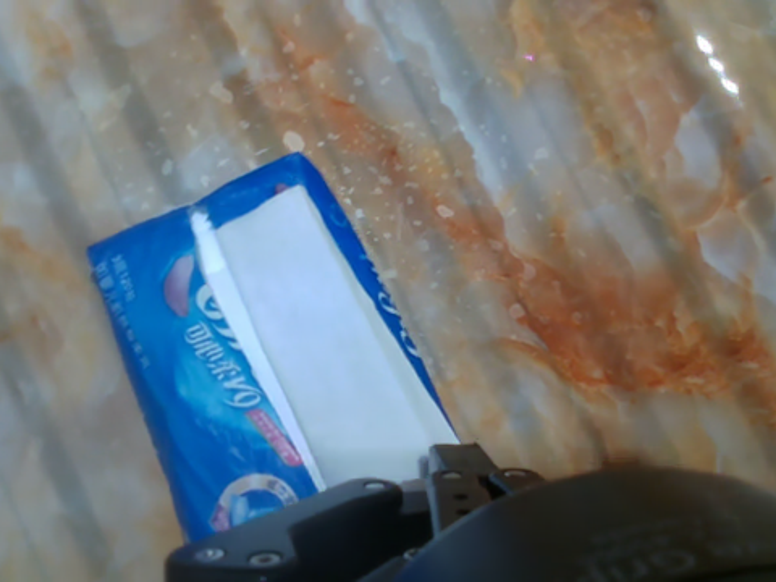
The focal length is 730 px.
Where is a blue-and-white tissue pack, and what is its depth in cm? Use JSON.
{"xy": [290, 403], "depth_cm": 24.8}
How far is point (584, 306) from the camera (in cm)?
31.4
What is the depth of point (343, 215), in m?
0.279
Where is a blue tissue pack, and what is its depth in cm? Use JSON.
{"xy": [236, 469], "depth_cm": 24.7}
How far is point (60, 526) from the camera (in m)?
0.298
